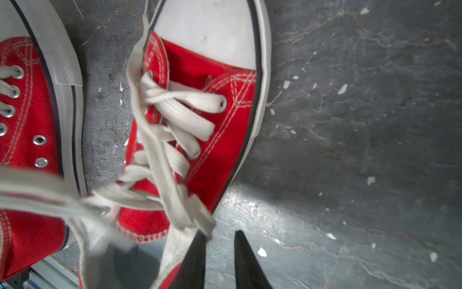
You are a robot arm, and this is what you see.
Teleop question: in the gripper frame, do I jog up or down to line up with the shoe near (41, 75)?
up
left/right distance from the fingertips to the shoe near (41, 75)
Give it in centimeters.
left: 16.2 cm
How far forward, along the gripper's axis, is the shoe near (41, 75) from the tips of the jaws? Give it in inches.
about 3.5 in
